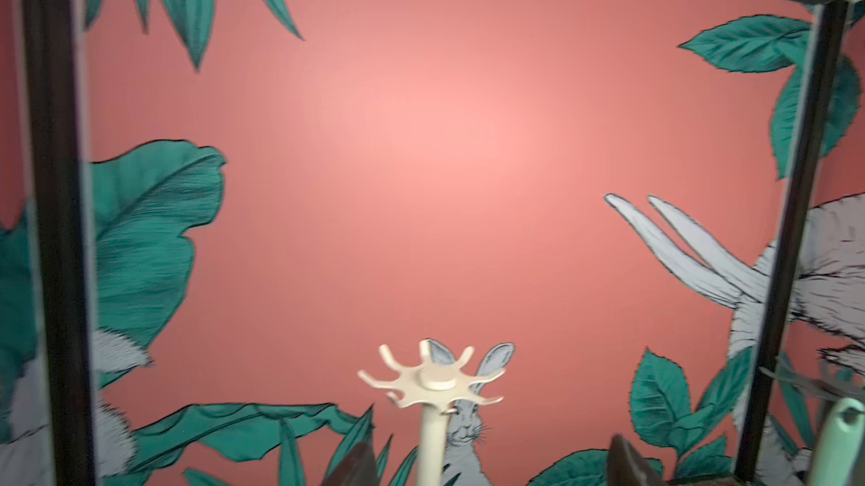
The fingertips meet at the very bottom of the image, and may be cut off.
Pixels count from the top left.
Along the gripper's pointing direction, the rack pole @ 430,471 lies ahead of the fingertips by 101 mm.
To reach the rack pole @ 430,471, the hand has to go left.
